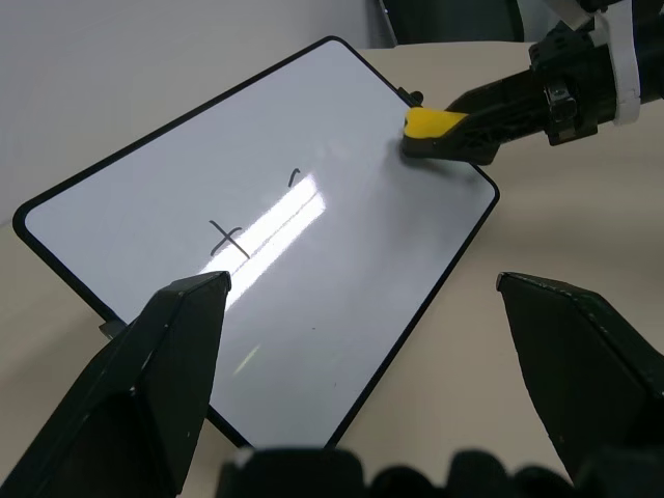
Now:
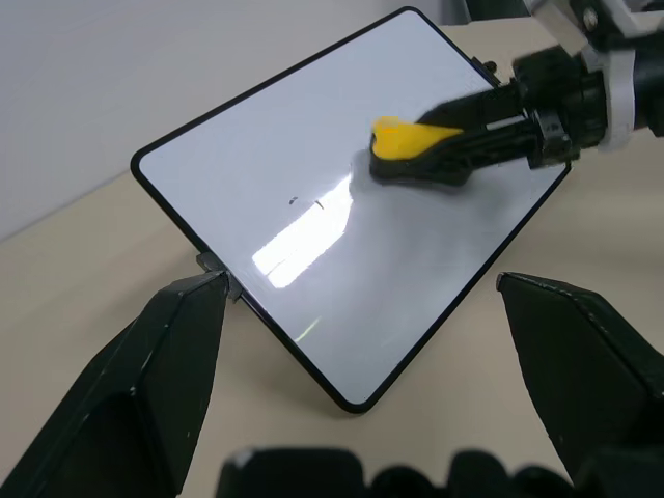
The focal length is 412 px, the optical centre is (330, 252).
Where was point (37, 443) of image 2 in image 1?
on the gripper
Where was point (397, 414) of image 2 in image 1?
hidden
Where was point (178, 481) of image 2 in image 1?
on the gripper
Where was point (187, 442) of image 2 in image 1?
on the gripper
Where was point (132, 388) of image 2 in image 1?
on the gripper
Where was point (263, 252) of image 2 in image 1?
hidden
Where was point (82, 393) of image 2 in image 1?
on the gripper
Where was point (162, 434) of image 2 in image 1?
on the gripper
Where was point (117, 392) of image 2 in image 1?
on the gripper
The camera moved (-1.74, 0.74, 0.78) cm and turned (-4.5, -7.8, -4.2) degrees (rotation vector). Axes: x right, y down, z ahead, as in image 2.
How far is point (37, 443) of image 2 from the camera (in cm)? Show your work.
Same point in image 1: it moves with the camera, so can't triangulate
Estimated depth ≈ 5.5 cm
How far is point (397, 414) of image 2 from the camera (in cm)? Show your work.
Same point in image 1: hidden, so can't triangulate
Estimated depth ≈ 23.5 cm
